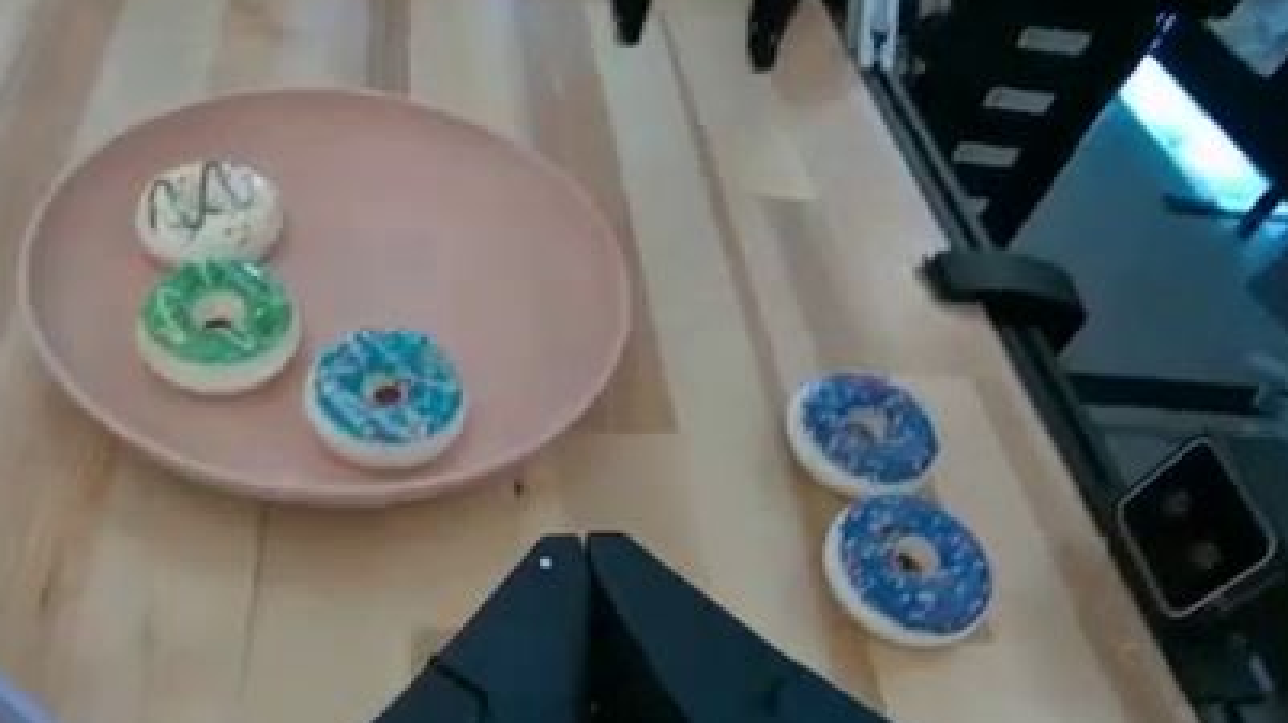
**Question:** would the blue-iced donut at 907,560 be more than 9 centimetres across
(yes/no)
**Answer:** no

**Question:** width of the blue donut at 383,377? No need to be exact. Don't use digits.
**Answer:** four centimetres

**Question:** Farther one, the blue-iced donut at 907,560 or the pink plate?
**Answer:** the pink plate

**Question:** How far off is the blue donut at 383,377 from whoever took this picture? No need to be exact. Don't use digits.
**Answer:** thirty-two centimetres

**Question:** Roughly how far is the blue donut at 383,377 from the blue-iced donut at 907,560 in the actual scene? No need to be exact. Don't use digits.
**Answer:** seventeen centimetres

